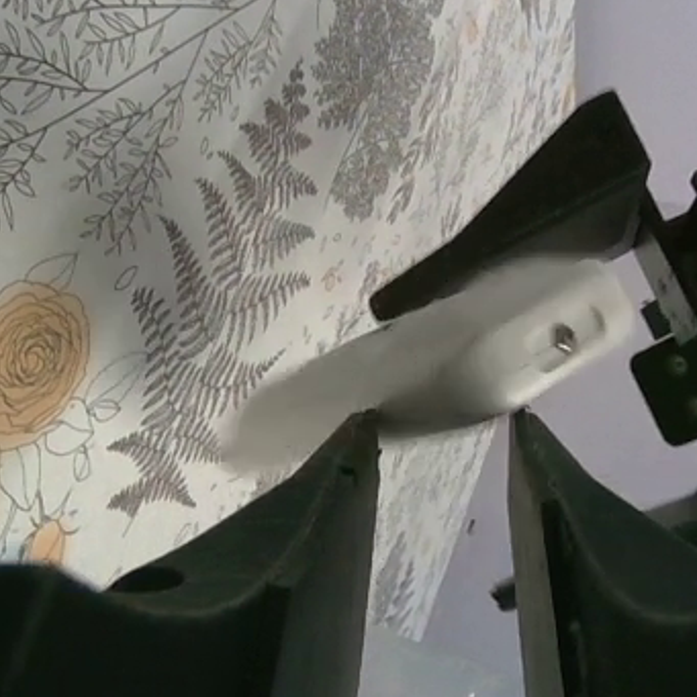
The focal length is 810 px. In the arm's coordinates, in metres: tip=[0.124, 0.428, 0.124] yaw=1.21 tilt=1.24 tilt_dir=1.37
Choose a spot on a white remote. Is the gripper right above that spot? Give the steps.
White remote: at (465, 360)
Spot straight below the gripper: (433, 424)
Offset right in the picture ≈ 0.007 m
Offset up in the picture ≈ 0.011 m
Picture right, in the arm's axes = (cos(yaw), sin(yaw)) = (cos(1.21), sin(1.21)) = (0.353, 0.936)
Picture up, in the arm's axes = (-sin(yaw), cos(yaw)) = (-0.936, 0.353)
Move = offset right * picture right + offset up * picture up = 0.007 * (0.353, 0.936) + 0.011 * (-0.936, 0.353) = (-0.008, 0.010) m
New position = tip + move = (0.124, 0.428) + (-0.008, 0.010) = (0.116, 0.438) m
Distance to move = sqrt((-0.008)^2 + 0.010^2) = 0.013 m
Lined up (within 0.02 m)? 0.013 < 0.02, so yes
